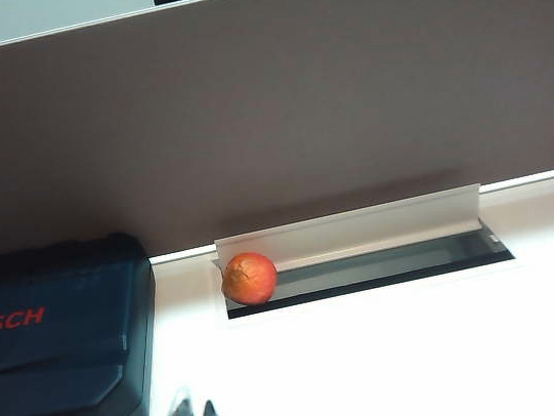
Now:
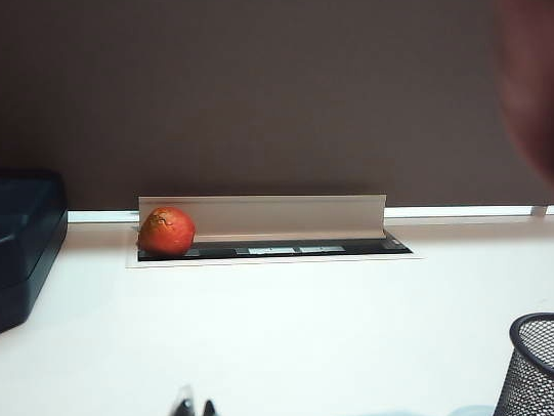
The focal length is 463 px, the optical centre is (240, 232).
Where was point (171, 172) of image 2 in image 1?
[241, 206]
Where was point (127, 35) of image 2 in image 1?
[169, 92]
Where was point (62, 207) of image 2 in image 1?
[146, 267]
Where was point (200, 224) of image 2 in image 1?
[281, 255]
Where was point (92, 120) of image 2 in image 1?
[153, 179]
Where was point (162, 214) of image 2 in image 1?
[242, 266]
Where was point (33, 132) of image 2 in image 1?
[101, 202]
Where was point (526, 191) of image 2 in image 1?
out of view
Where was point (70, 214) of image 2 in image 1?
[153, 260]
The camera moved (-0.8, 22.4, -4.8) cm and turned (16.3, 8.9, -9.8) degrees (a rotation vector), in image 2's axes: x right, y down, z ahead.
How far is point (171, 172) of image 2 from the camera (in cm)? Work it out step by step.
In image 1: (241, 206)
Lens distortion: small
Without the rotation = (241, 206) rotated by (-16.3, -8.9, 9.8) degrees = (160, 334)
Parallax in y = 334 - 172 = 162 px
Pixels from centre = 334 - 232 = 102 px
Depth = (focal length * move down - pixels from centre * move ahead) / parallax = (463 * 22.4 - 102 * (-4.8)) / 162 = (10371.2 - (-489.6)) / 162 = 10860.8 / 162 = 67.0 cm
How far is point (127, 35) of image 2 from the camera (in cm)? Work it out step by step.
In image 1: (169, 92)
Lens distortion: small
Without the rotation = (169, 92) rotated by (-16.3, -8.9, 9.8) degrees = (112, 209)
Parallax in y = 209 - 35 = 174 px
Pixels from centre = 209 - 232 = -23 px
Depth = (focal length * move down - pixels from centre * move ahead) / parallax = (463 * 22.4 - (-23) * (-4.8)) / 174 = (10371.2 - 110.4) / 174 = 10260.8 / 174 = 59.0 cm
